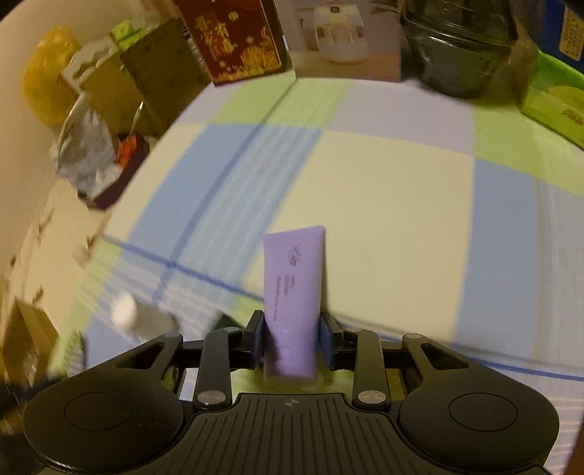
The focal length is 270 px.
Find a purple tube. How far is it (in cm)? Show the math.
Position in the image: (292, 292)
Edge pixels: (264, 303), (321, 303)
Size in the image = 321 - 264 = 57 px
Actual size ≈ 2.9 cm
Distance = focal length * actual size / size in the image = 270 * 2.9 / 57 = 13.7 cm
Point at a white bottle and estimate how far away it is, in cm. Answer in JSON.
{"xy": [123, 311], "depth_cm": 15.2}
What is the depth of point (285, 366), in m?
0.121
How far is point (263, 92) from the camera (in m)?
0.296
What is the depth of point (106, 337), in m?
0.197
